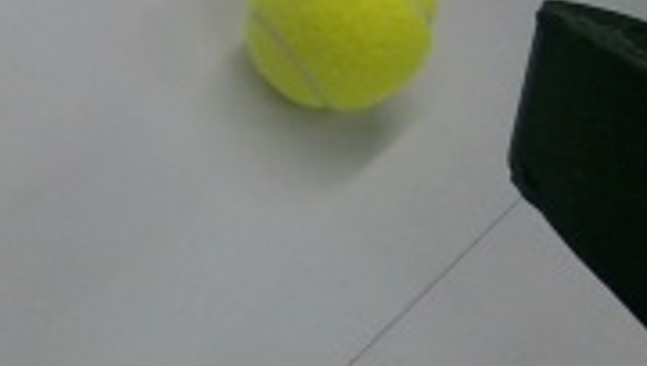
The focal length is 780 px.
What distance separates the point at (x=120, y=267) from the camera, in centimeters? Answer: 23.8
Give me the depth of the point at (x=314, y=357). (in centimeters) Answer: 24.6
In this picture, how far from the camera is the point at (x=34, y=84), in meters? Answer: 0.262
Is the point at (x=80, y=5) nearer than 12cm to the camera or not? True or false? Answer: False
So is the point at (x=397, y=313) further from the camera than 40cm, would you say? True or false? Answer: False
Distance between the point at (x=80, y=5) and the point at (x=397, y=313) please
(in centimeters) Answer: 16.2
